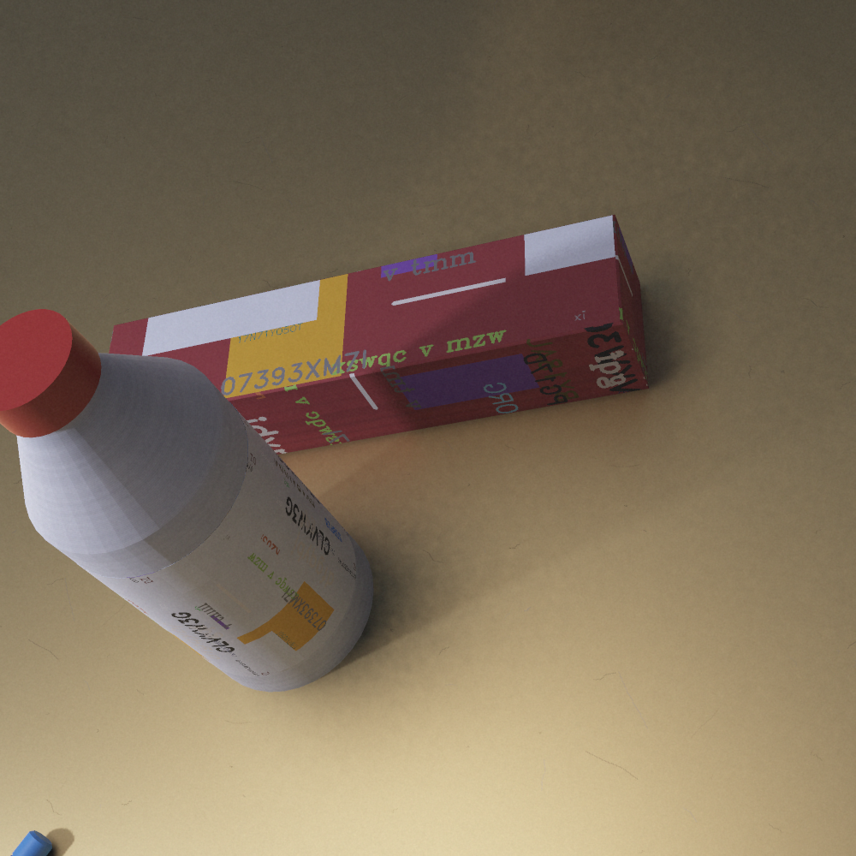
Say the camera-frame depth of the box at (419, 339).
The box at (419, 339) sits about 427 mm away.

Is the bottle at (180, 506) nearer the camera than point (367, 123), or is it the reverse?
The bottle at (180, 506) is the nearer one.

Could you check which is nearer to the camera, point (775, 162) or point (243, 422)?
Point (243, 422), it seems.

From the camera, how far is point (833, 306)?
Close to 424 mm.

